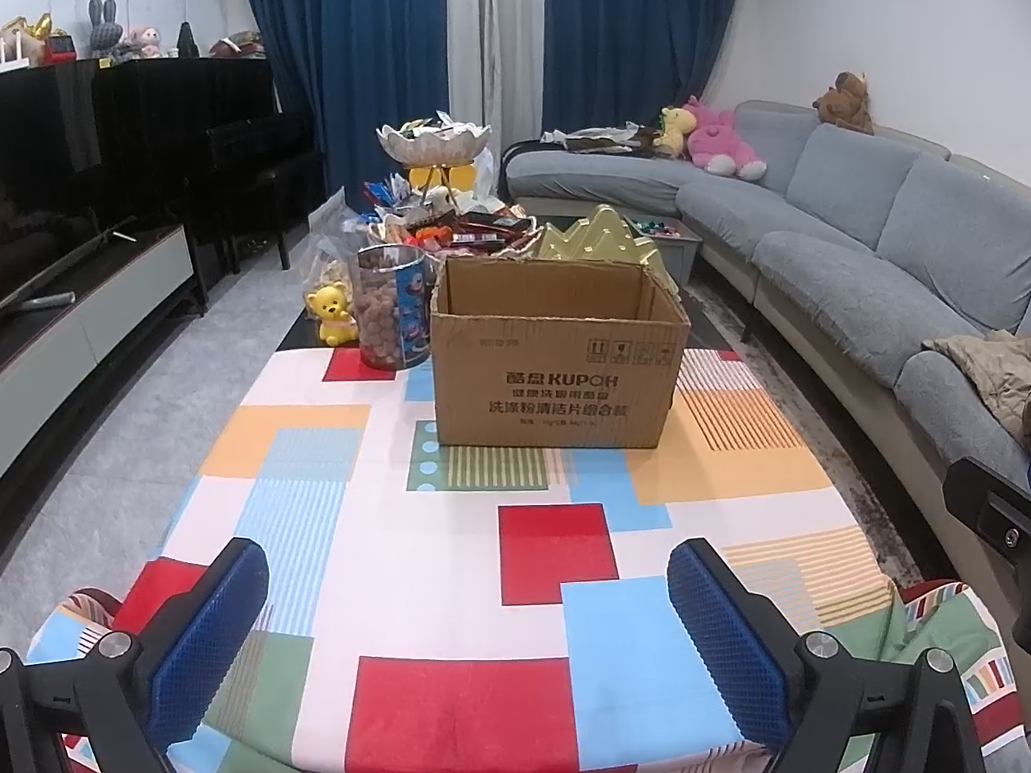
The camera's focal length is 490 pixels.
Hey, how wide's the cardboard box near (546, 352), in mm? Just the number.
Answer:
228
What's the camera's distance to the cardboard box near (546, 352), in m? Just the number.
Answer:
0.427
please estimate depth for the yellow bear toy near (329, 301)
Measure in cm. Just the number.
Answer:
65.0
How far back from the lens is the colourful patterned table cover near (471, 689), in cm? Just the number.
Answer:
29.5
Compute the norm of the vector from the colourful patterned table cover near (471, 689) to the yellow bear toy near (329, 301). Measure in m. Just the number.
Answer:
0.527
